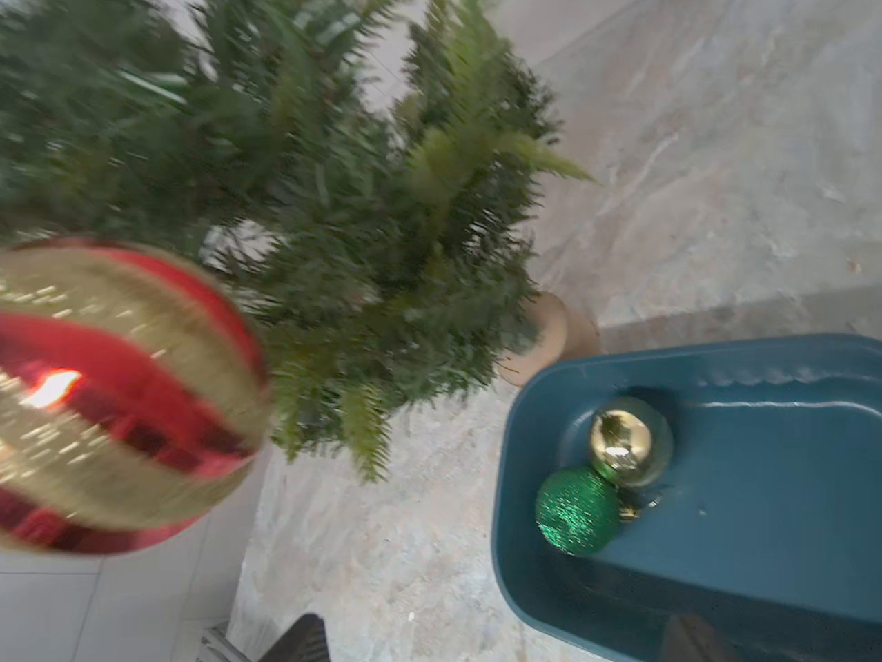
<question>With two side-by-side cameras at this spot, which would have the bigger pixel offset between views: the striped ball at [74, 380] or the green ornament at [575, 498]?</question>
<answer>The striped ball</answer>
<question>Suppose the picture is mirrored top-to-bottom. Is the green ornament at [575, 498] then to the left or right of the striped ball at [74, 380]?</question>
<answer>Right</answer>
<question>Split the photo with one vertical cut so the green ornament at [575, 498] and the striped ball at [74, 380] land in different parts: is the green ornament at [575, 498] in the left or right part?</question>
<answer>Right</answer>
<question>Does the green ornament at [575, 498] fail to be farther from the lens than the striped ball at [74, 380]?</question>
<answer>No</answer>
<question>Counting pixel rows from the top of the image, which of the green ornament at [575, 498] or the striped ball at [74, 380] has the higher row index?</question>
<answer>The green ornament</answer>
